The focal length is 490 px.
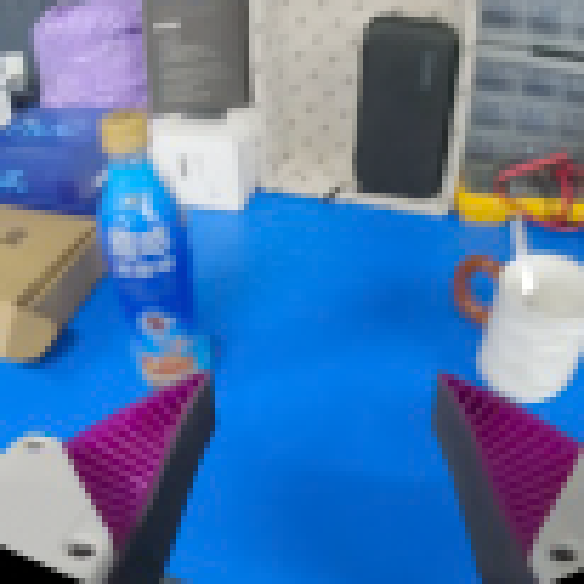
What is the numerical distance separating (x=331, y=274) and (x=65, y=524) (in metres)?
0.441

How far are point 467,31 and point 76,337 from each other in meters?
0.495

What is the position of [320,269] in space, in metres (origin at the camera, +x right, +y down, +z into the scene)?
(0.029, -0.023, 0.513)

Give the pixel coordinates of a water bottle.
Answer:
(150, 269)

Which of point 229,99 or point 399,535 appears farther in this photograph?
point 229,99

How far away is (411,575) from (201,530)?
0.135m

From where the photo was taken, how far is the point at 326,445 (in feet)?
1.150

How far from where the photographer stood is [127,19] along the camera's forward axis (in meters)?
0.584

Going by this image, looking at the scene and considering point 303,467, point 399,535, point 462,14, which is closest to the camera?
point 399,535

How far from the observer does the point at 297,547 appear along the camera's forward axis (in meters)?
0.288

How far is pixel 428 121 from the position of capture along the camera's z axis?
51.8 centimetres

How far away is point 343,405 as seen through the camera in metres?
0.378

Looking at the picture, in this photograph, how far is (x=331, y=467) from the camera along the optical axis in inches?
13.16

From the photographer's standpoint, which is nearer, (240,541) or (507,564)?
(507,564)

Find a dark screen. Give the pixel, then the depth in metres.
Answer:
(377, 76), 0.501 metres

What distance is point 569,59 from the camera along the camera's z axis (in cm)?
49.2

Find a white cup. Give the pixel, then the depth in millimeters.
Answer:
[541,320], 303 millimeters

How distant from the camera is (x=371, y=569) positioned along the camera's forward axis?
0.272 metres

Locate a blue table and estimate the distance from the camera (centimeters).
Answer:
[337, 405], 37.8 centimeters

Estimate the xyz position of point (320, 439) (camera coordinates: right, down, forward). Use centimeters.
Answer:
(1.9, 11.0, 35.4)

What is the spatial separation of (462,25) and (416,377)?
35.9cm
